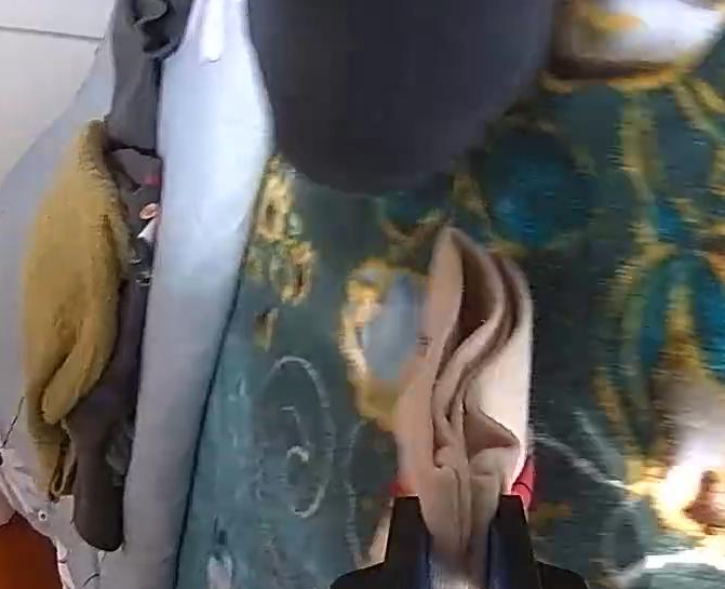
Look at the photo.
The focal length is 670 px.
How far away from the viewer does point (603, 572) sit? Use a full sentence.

The camera sees point (603, 572) at a depth of 15.2cm.

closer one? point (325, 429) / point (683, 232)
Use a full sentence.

Between point (683, 232) and point (325, 429), the nearer to the camera turns out to be point (683, 232).

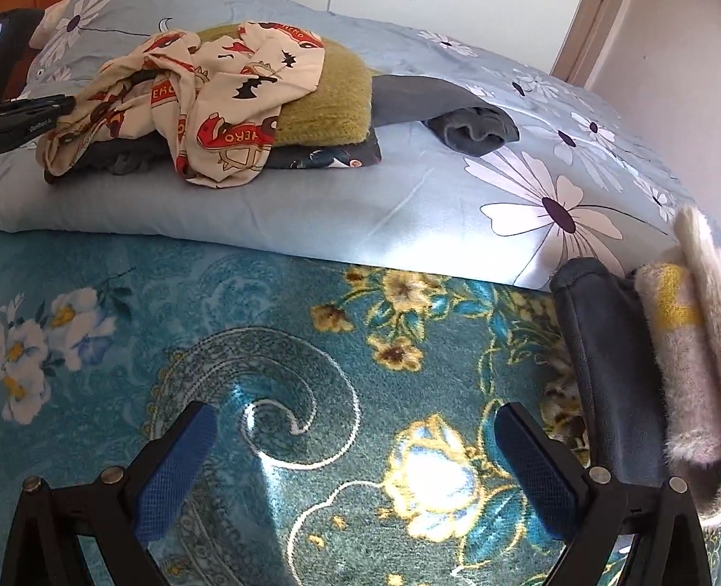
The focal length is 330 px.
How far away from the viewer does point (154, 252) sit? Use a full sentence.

The camera sees point (154, 252) at a depth of 26.6cm.

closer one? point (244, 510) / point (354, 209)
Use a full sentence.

Between point (354, 209) and point (244, 510), the nearer to the camera turns out to be point (244, 510).

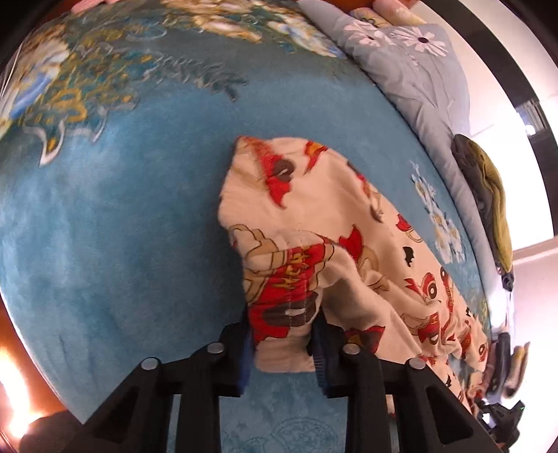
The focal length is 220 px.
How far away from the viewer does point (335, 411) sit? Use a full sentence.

The camera sees point (335, 411) at a depth of 13.5cm.

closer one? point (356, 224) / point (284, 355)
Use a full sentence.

Between point (284, 355) and point (356, 224), the nearer to the camera turns out to be point (284, 355).

